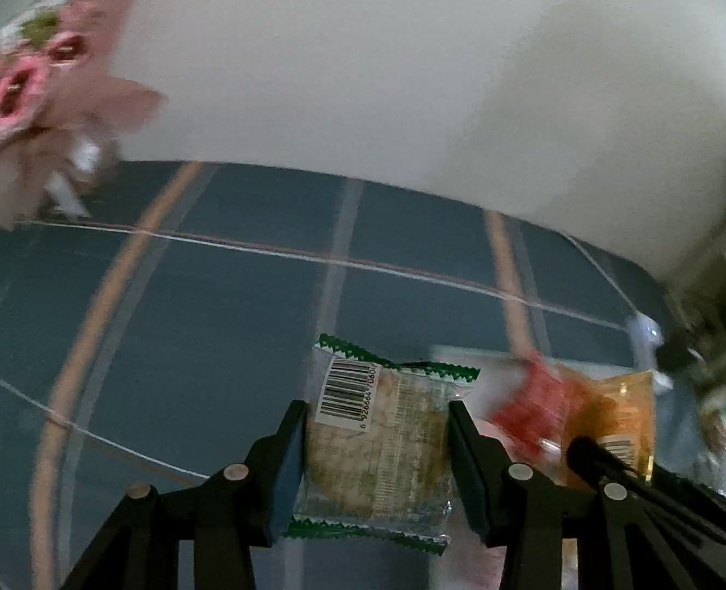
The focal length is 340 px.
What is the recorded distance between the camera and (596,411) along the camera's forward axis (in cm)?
14.2

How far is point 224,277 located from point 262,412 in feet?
0.46

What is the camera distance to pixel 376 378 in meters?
0.11

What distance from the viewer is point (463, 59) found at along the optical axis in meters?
0.31

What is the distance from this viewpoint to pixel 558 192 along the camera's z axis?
0.43 metres

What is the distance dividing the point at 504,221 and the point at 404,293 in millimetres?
233

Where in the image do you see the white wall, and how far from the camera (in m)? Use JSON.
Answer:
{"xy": [376, 86], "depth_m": 0.348}

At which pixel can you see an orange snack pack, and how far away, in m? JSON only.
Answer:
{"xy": [629, 412], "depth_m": 0.133}

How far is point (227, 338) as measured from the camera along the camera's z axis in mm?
276

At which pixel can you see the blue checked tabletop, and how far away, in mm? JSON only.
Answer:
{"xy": [185, 331], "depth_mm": 271}

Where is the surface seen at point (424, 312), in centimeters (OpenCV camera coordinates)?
(6.2, 1.7, 33.3)

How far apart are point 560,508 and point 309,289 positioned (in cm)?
28.9

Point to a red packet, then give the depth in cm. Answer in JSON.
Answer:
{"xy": [531, 407], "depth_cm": 24.9}

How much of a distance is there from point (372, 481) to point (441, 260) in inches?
12.49

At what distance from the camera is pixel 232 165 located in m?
0.42

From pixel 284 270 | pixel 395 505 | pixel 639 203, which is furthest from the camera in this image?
pixel 639 203

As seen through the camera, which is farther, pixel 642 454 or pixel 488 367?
pixel 488 367

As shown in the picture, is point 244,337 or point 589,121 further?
point 589,121

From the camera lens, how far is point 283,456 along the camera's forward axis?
0.258 feet

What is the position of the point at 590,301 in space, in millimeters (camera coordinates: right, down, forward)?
(330, 3, 404)

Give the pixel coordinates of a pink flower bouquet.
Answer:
[44,86]

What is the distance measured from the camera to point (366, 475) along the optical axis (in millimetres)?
93
